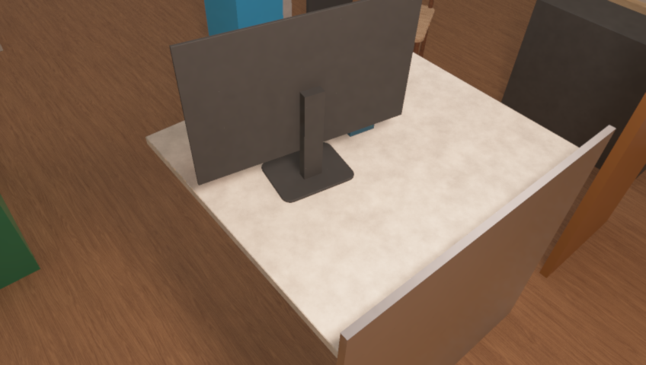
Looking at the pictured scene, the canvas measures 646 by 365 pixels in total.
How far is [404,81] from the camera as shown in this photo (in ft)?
4.42

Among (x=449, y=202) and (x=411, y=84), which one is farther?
(x=411, y=84)

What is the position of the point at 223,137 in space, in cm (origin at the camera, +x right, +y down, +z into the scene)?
(-22.8, -10.4, 115.2)

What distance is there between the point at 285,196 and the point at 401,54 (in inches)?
18.49

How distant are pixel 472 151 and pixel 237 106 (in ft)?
2.40

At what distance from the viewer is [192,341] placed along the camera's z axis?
196.9 centimetres

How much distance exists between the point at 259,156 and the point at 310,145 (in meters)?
0.13

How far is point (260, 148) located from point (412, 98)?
64.4cm

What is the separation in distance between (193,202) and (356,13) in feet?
5.30

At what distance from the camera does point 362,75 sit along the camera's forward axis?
1.25m

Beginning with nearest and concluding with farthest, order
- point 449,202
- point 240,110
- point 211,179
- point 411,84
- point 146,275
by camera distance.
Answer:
1. point 240,110
2. point 211,179
3. point 449,202
4. point 411,84
5. point 146,275

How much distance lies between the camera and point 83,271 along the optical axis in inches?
85.91

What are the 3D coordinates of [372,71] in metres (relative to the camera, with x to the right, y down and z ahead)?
(0.123, -0.280, 1.259)

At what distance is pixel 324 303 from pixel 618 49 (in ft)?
6.92

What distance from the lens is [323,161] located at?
4.622 ft

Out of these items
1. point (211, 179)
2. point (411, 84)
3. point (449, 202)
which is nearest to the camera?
point (211, 179)

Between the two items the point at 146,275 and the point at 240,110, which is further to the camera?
the point at 146,275

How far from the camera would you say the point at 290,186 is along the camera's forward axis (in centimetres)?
133.5

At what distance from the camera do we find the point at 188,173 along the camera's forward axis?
1.37 meters

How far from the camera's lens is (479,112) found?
161.2 cm

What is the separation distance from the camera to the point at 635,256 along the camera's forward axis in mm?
2337

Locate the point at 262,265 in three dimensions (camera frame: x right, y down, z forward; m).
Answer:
(-0.141, 0.194, 1.166)

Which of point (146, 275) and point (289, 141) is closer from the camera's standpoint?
point (289, 141)
